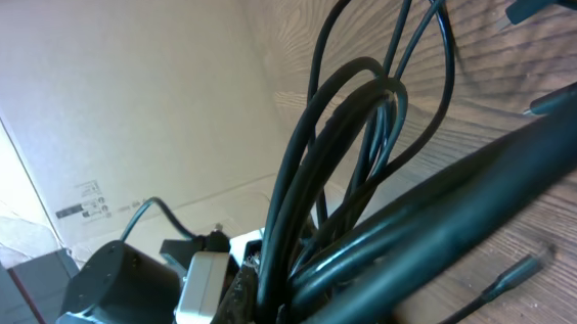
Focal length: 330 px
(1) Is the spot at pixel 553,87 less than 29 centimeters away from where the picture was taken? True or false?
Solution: true
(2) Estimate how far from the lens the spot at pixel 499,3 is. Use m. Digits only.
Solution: 0.155
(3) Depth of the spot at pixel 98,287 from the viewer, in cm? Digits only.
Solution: 22.8
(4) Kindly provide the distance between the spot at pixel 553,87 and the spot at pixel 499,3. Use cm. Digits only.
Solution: 4.7
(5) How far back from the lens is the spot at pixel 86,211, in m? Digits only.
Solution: 0.799
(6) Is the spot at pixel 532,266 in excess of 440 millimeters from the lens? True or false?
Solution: false
